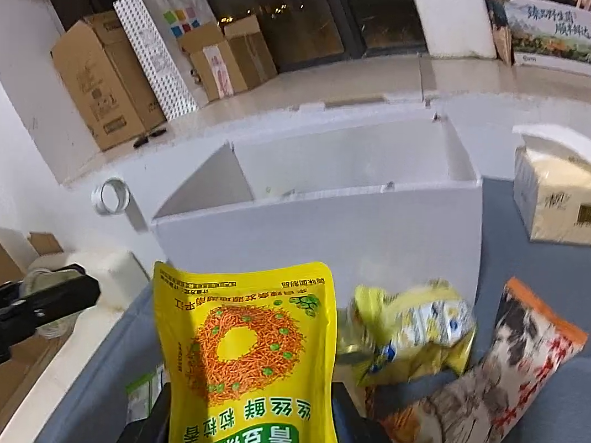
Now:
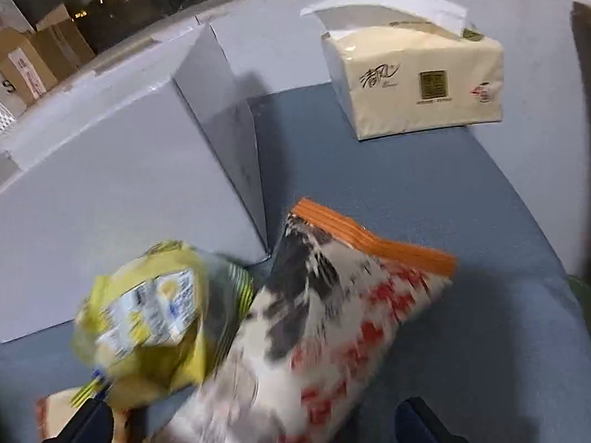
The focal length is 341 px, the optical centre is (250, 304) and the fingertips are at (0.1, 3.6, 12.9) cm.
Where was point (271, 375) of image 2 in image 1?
[508, 373]
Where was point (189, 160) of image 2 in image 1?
[467, 234]
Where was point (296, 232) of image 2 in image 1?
[515, 299]
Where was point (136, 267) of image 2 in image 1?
[429, 290]
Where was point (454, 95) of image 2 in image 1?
out of view
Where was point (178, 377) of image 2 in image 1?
[419, 370]
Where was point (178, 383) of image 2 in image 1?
[418, 374]
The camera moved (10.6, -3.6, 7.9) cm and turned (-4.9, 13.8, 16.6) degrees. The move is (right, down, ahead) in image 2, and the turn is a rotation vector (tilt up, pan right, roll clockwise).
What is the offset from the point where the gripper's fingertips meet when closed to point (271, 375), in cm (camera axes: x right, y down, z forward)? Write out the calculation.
Same point in image 1: (508, 373)
Lens distortion: too large to triangulate
Depth ≈ 10.7 cm
Right of the camera = (x - centre x) * depth / focal length = (271 - 250) * 10.7 / 341 = 0.7 cm
Down from the camera = (y - centre y) * depth / focal length = (375 - 304) * 10.7 / 341 = 2.2 cm
From the fingertips = (right, down, depth) - fingertips = (0.7, 2.2, 10.7) - (0.1, 3.6, 12.9) = (0.6, -1.4, -2.2) cm
Is that point where the fingertips would close? no
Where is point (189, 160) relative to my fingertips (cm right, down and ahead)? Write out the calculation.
Same point in image 1: (467, 234)
Lens distortion: too large to triangulate
Depth ≈ 13.9 cm
Right of the camera ≈ -2.7 cm
Down from the camera ≈ -6.3 cm
From the fingertips = (right, down, depth) - fingertips = (-2.7, -6.3, 13.9) - (0.1, 3.6, 12.9) = (-2.8, -9.9, 1.0) cm
Is that point where the fingertips would close? no
